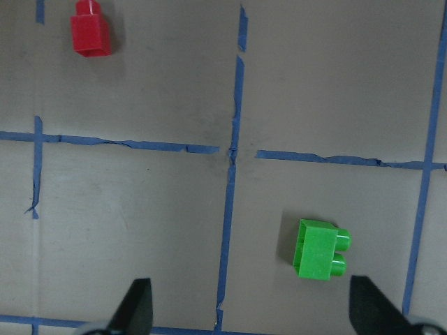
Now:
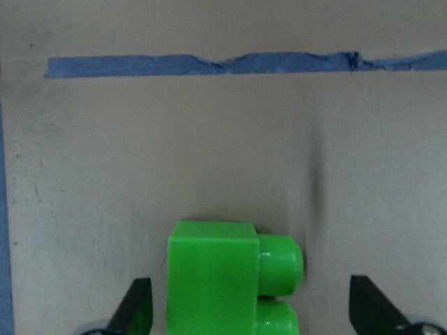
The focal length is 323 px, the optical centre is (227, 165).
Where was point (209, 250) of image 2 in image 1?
[321, 231]
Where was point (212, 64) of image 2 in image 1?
[322, 158]
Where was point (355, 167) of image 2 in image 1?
[374, 204]
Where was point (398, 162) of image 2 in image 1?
[391, 203]
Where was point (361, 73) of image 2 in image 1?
[380, 167]
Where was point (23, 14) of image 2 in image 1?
[249, 131]
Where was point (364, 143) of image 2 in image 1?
[378, 194]
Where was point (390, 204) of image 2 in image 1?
[385, 219]
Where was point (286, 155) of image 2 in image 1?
[347, 196]
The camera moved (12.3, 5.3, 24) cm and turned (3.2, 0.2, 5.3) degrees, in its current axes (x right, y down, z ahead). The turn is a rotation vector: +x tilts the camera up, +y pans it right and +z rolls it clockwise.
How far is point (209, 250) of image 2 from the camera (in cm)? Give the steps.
In image 1: (321, 231)
Lens distortion: small
Corrected for the turn = (321, 231) rotated by (-3.2, -0.2, -5.3) degrees = (328, 241)
Disparity in x = 328 - 209 = 119 px
Pixels from centre = 328 - 227 = 101 px
Depth = (focal length × move right - pixels from centre × move ahead) / disparity = (323 × 12.3 - 101 × 24) / 119 = (3972.9 - 2424) / 119 = 1548.9 / 119 = 13.0 cm
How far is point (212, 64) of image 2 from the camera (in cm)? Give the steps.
In image 1: (322, 158)
Lens distortion: small
Corrected for the turn = (322, 158) rotated by (-3.2, -0.2, -5.3) degrees = (321, 167)
Disparity in x = 321 - 212 = 109 px
Pixels from centre = 321 - 227 = 94 px
Depth = (focal length × move right - pixels from centre × move ahead) / disparity = (323 × 12.3 - 94 × 24) / 109 = (3972.9 - 2256) / 109 = 1716.9 / 109 = 15.8 cm
